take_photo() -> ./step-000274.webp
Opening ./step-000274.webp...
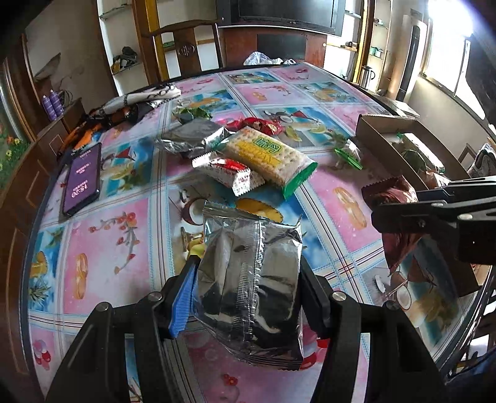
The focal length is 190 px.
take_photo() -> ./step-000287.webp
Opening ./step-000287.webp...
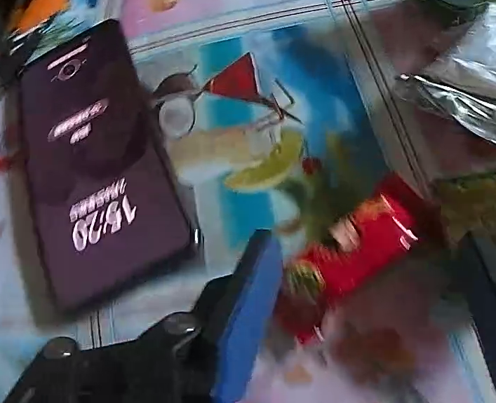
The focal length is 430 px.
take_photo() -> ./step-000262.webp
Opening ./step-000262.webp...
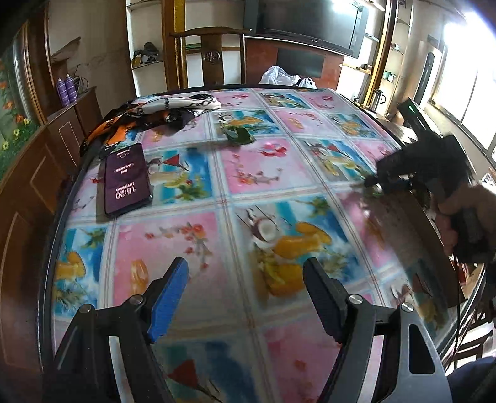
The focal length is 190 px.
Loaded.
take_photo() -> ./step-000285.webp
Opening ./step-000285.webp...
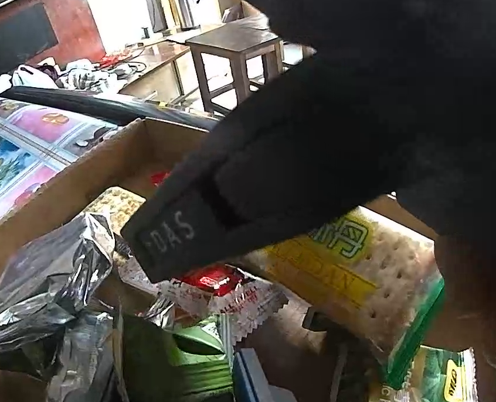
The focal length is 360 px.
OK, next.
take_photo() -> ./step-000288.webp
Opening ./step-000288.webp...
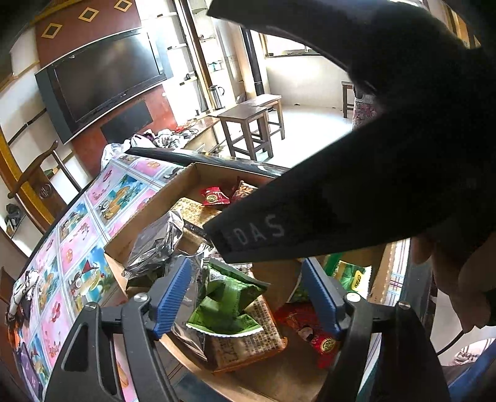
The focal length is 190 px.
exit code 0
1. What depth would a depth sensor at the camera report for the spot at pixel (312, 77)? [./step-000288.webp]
219.6 cm
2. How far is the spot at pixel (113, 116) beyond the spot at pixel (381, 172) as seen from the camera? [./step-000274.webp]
10.6 cm
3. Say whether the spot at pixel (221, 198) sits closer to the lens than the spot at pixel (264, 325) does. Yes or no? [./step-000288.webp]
No
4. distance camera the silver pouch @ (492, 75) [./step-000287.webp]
15.4 cm
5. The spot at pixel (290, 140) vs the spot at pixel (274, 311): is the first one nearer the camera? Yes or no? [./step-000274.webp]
No
